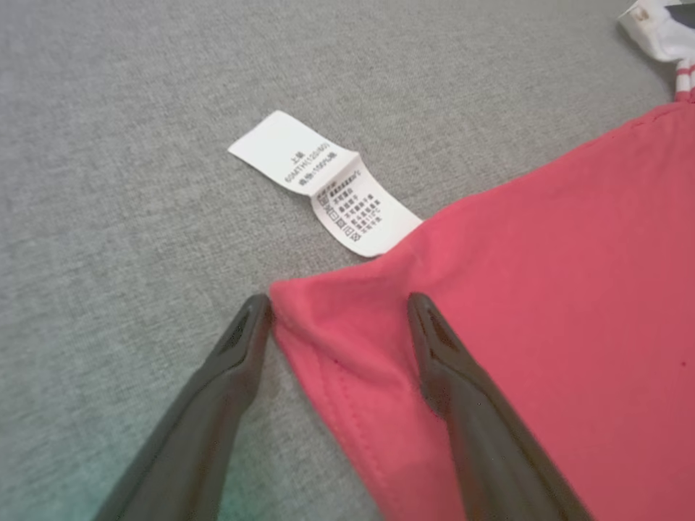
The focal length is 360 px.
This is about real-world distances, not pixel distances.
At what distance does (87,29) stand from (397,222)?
13.1cm

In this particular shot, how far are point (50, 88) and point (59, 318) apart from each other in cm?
7.8

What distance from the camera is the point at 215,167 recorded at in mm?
113

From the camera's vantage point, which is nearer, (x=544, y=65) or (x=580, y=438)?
(x=580, y=438)

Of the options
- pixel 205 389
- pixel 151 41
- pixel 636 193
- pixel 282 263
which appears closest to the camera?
pixel 205 389

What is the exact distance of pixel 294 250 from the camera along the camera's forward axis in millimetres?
109

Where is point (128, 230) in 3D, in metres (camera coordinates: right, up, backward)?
(-0.062, 0.009, -0.098)

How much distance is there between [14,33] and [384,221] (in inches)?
5.69

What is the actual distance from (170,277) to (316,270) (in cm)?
4.1

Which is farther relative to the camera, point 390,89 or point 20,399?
point 390,89

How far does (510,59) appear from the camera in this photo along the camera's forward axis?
18.0 centimetres

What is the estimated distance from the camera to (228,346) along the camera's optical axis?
0.270 ft

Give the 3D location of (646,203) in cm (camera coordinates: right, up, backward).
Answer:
(14.1, 2.7, -16.9)

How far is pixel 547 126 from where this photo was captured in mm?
168

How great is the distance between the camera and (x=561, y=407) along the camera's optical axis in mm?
112

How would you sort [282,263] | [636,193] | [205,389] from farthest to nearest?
[636,193]
[282,263]
[205,389]

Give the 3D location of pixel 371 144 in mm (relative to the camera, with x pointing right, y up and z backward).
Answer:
(9, 43, -133)

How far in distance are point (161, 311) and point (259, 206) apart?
4.2 centimetres

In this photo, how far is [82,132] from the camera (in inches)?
4.19

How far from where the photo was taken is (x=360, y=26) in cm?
15.9

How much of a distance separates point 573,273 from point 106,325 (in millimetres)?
153

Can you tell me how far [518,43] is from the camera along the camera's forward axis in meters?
0.188

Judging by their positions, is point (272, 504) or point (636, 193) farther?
point (636, 193)
